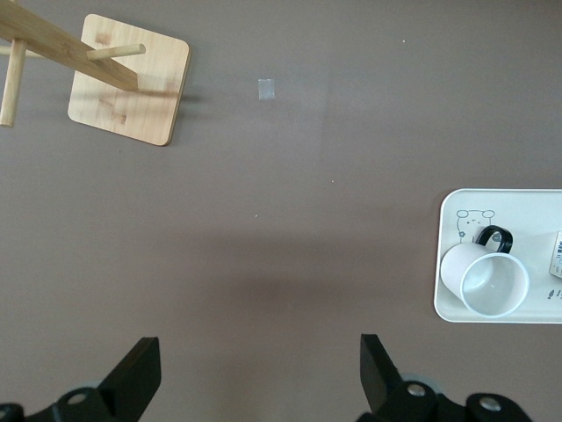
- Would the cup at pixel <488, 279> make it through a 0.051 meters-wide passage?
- no
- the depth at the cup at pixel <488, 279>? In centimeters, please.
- 53.2 centimeters
